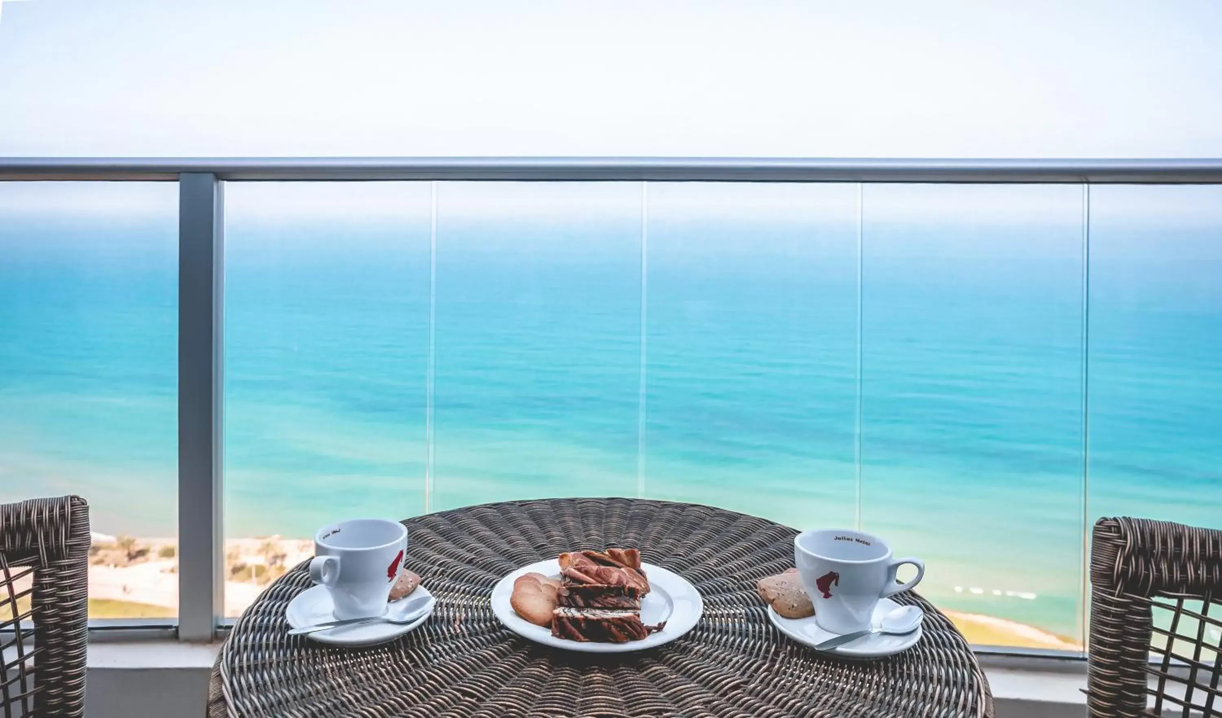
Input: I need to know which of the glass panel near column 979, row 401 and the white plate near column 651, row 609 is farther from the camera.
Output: The glass panel.
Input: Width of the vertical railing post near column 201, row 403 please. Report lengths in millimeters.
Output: Approx. 82 mm.
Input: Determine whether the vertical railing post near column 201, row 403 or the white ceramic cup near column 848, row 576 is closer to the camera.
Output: The white ceramic cup.
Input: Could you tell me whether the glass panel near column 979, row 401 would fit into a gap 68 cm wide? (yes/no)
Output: Yes.
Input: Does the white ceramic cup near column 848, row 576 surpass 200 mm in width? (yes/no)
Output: No.
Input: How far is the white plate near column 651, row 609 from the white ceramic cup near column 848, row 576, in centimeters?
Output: Approx. 20.3 cm.
